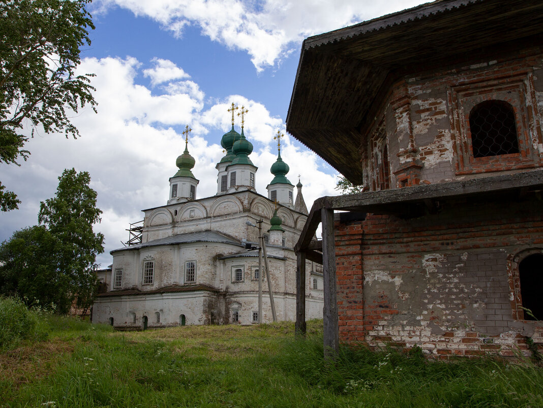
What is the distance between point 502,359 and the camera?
18.0 ft

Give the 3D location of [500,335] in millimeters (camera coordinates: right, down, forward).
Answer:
(2872, 1655, 5688)

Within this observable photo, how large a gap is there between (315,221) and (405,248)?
1370mm

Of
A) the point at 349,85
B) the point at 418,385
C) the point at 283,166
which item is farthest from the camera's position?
the point at 283,166

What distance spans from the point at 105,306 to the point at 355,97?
2595cm

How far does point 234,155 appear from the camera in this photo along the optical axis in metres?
37.6

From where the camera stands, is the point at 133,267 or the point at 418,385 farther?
the point at 133,267

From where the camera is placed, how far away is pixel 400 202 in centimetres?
572

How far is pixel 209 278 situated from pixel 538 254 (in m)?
22.7

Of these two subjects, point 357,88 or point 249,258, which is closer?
point 357,88

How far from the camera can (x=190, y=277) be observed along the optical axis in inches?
1079

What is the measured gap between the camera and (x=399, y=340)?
242 inches

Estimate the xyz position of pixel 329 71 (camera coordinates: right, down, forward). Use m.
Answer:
(0.93, -2.12, 7.23)

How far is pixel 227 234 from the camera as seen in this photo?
3161 centimetres

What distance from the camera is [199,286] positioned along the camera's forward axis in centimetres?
2613

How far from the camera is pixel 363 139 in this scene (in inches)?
363

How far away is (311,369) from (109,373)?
2479 mm

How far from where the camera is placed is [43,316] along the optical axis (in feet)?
37.8

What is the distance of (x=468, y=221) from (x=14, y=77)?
10032 mm

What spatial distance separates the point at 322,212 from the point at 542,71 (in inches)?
146

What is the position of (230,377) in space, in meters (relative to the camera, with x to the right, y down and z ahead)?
(-0.54, 2.25, 5.82)

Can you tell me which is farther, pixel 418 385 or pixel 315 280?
pixel 315 280

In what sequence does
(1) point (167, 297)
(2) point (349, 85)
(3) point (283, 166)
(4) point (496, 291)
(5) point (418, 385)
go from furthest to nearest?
(3) point (283, 166) > (1) point (167, 297) > (2) point (349, 85) > (4) point (496, 291) > (5) point (418, 385)
